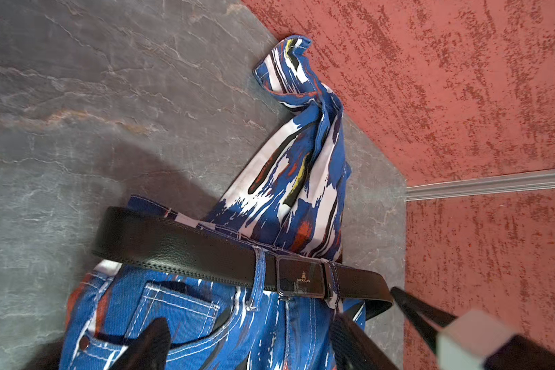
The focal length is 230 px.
- Approach-axis distance from fingertips to the belt, please.
- 79 mm.
- How far must the end effector move forward until its tips are level with the buckle?
- 147 mm.
- Do I correct left or right to get aligned with the buckle?
- Right.
- What's the sideways correction so the jaws line up with the belt?
- Left: 73 mm.
